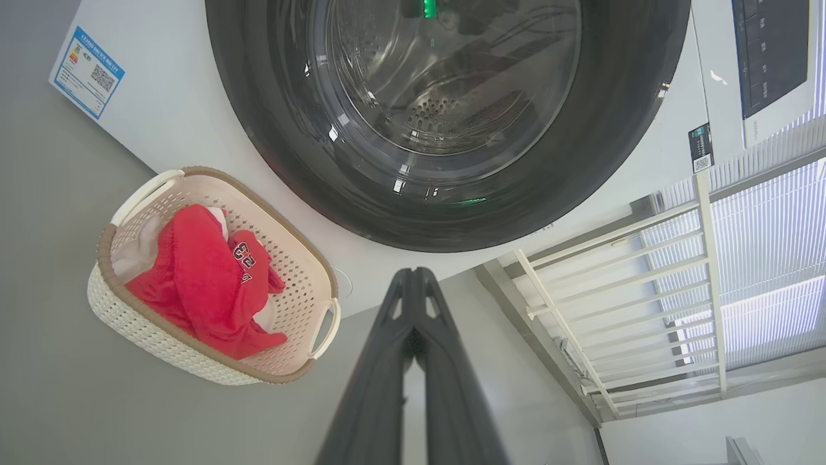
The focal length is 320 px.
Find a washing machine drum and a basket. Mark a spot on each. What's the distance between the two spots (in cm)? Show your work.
Washing machine drum: pixel (443, 115), depth ≈ 43.7 cm
Basket: pixel (196, 185), depth ≈ 43.3 cm
Difference across the image ≈ 36.0 cm
Depth difference = 43.7 - 43.3 = 0.4 cm
Distance = √(difference across the image² + depth difference²) = √(36.0² + 0.4²) = 36.0 cm
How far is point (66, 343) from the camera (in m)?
0.343
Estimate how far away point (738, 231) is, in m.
1.586
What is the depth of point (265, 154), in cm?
40.9
